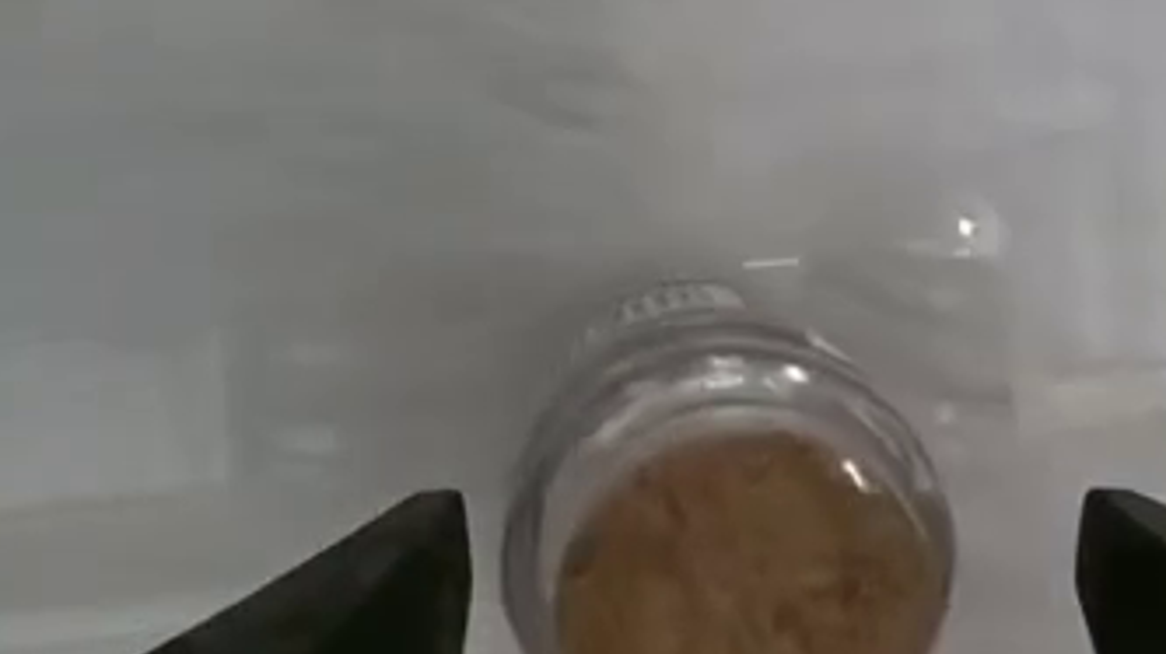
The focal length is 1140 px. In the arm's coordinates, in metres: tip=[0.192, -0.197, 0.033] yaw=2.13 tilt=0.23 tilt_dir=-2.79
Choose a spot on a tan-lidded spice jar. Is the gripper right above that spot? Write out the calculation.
Tan-lidded spice jar: at (733, 529)
Where the gripper would land: (788, 538)
Error right in the image ≈ -0.007 m
Error up in the image ≈ 0.006 m
Image right, in the arm's axes = (cos(yaw), sin(yaw)) = (cos(2.13), sin(2.13)) = (-0.531, 0.848)
Image up, in the arm's axes = (-sin(yaw), cos(yaw)) = (-0.848, -0.531)
Move = error right · image right + error up · image up = -0.007 · (-0.531, 0.848) + 0.006 · (-0.848, -0.531) = (-0.001, -0.009) m
New position = tip + move = (0.192, -0.197) + (-0.001, -0.009) = (0.191, -0.206) m
Length of the move = √((-0.001)² + (-0.009)²) = 0.009 m
Lined up (within 0.02 m)? 0.009 < 0.02, so yes
